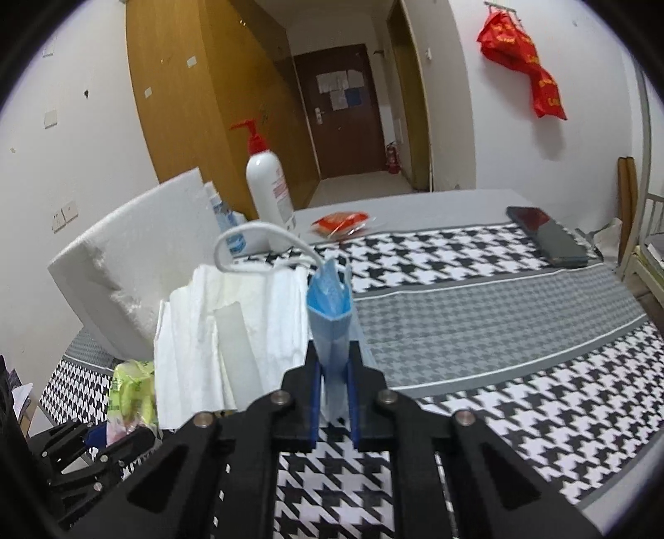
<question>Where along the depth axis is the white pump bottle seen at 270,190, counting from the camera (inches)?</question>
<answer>12.5 inches.</answer>
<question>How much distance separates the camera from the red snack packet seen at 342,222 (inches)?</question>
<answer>14.0 inches.</answer>
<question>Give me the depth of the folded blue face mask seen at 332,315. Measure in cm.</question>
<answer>8.8 centimeters.</answer>
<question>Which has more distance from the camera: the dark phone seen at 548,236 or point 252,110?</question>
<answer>Point 252,110.</answer>
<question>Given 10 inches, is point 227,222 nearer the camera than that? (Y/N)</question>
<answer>N.</answer>
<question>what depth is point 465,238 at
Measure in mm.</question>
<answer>305 millimeters.</answer>
